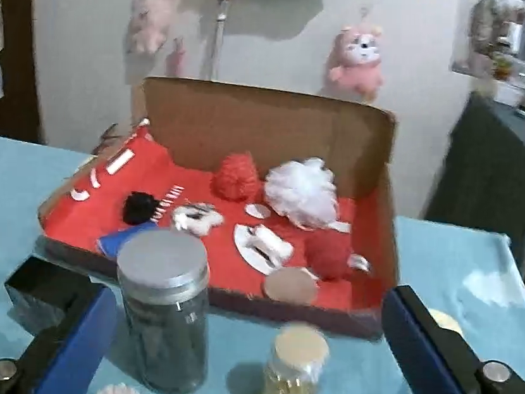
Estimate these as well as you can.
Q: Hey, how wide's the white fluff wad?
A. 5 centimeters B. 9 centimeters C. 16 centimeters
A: B
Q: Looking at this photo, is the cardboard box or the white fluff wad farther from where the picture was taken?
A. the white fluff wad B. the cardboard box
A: B
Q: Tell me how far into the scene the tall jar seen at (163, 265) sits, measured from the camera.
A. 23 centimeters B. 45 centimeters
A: A
